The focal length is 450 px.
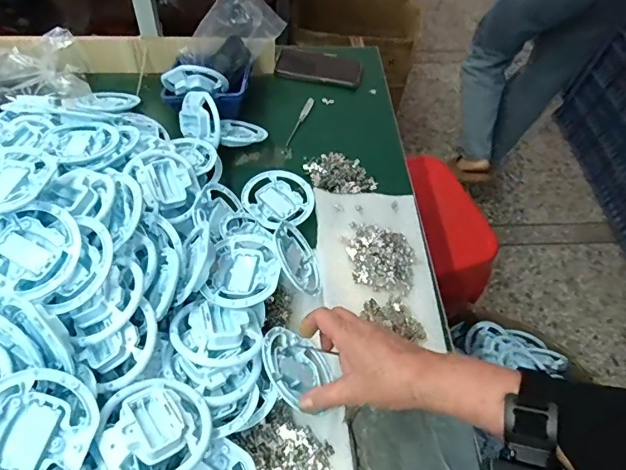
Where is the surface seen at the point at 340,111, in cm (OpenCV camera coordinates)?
(5.2, -23.3, 85.9)

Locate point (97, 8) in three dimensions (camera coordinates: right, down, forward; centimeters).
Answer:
(-117.6, -123.6, 237.0)

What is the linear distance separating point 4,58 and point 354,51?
669 millimetres

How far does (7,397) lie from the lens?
36.8 centimetres

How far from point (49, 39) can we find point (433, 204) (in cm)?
82.7

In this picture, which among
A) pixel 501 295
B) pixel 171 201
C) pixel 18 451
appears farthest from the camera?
pixel 501 295

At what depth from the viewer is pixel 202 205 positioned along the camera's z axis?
1.970 feet

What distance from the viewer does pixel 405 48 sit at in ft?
4.880

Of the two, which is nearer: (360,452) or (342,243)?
(360,452)

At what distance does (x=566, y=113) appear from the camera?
2.028 metres

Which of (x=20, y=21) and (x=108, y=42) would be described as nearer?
(x=108, y=42)

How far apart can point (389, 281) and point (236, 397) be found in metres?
0.273

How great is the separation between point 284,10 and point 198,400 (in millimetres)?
1249

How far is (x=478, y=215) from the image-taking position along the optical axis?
1.049 metres

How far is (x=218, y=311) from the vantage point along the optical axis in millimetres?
510

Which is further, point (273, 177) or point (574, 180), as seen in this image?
point (574, 180)

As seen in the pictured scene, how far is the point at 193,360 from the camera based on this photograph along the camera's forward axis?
1.512 feet

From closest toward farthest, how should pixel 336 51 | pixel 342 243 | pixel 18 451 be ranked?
pixel 18 451
pixel 342 243
pixel 336 51

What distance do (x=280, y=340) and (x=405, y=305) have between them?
0.631 feet

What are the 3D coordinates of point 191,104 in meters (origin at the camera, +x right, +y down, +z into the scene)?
(-0.192, -0.205, 0.695)

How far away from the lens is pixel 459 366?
0.407 metres

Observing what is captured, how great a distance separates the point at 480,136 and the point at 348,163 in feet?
3.543

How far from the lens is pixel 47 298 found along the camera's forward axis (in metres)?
0.428
